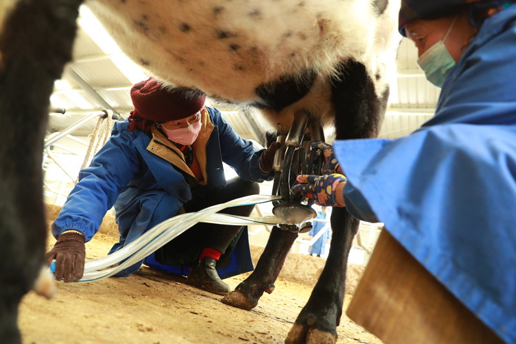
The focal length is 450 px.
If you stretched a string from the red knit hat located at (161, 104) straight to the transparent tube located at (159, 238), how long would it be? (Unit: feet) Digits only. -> 1.9
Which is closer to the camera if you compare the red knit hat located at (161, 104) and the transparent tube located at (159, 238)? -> transparent tube
